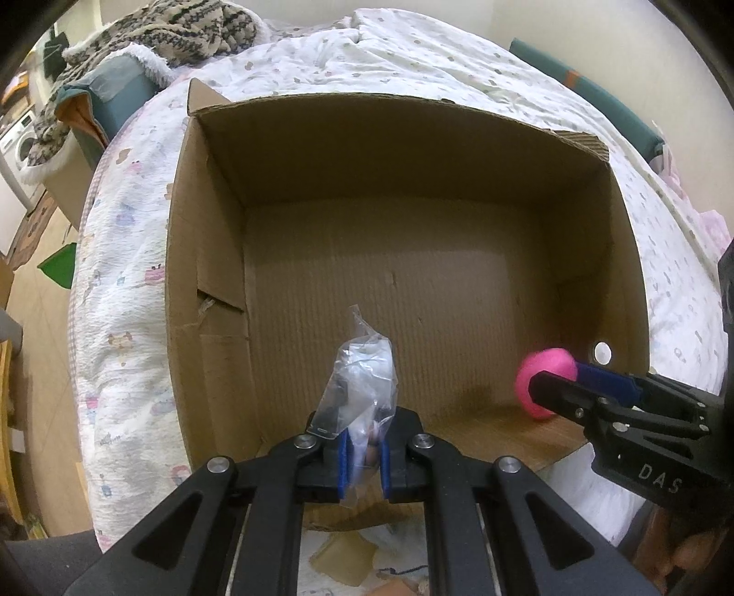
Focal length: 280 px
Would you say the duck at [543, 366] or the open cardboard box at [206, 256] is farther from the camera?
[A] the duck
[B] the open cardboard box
A
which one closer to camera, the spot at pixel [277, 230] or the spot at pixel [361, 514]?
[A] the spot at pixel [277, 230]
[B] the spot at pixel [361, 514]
B
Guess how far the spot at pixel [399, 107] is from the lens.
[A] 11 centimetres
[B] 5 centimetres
A
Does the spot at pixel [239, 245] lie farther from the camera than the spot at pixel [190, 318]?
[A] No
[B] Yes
B
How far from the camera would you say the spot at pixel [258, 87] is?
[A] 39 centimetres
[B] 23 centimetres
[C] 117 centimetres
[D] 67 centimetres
A
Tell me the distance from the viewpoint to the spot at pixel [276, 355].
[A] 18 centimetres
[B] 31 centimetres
A
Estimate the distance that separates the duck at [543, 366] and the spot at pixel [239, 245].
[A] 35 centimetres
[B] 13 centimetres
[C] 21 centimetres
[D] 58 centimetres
C
